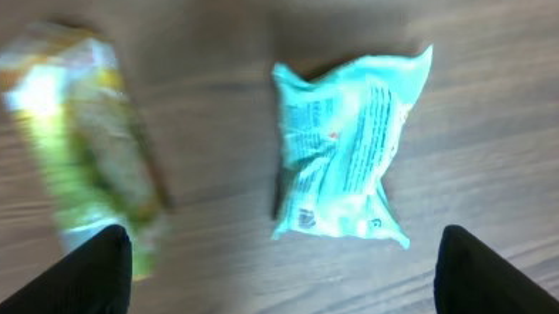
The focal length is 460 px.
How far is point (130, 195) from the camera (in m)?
0.26
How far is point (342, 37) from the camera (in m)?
0.26
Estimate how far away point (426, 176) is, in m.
0.28
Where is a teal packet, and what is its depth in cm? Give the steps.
Pixel: (346, 110)
Edge pixels: (339, 237), (352, 61)
Span in pixels = √((352 - 339)² + (237 - 61)²) = 176 px
Real span ≈ 10.0 cm
Depth = focal length · real span / span in pixels = 460 · 10.0 / 176 = 26.1 cm
